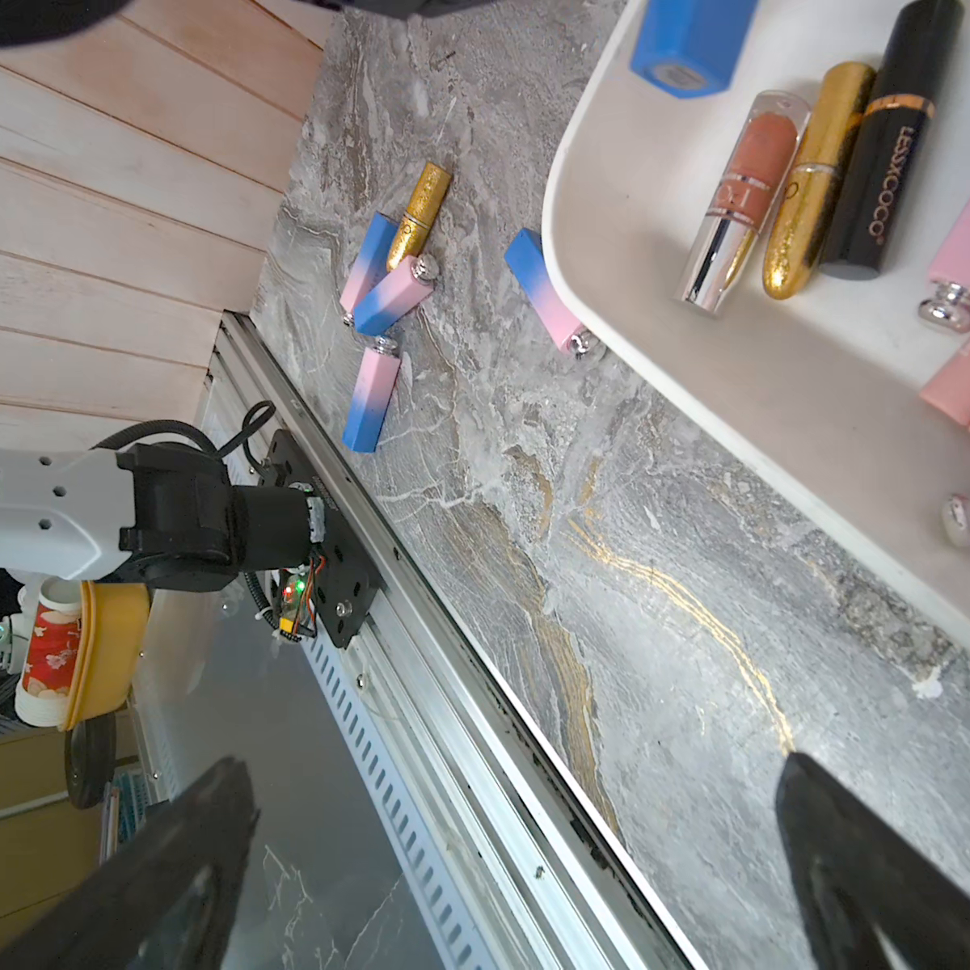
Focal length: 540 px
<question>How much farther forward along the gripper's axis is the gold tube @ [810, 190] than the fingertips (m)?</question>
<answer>Approximately 0.156 metres.</answer>
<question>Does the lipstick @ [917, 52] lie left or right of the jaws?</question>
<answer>It's right for the lipstick @ [917, 52].</answer>
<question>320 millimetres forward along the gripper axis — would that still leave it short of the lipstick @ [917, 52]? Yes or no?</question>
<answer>No.</answer>
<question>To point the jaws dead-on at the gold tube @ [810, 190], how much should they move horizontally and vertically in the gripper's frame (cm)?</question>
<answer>Shift 10.1 centimetres right and 8.8 centimetres up.</answer>
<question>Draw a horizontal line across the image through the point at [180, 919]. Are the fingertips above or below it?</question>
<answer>The fingertips appear above the point at [180, 919] in the image.</answer>
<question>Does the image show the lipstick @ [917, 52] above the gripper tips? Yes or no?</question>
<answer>Yes.</answer>
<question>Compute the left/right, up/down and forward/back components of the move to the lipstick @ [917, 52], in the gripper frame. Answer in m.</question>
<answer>Go 0.127 metres right, 0.125 metres up and 0.154 metres forward.</answer>
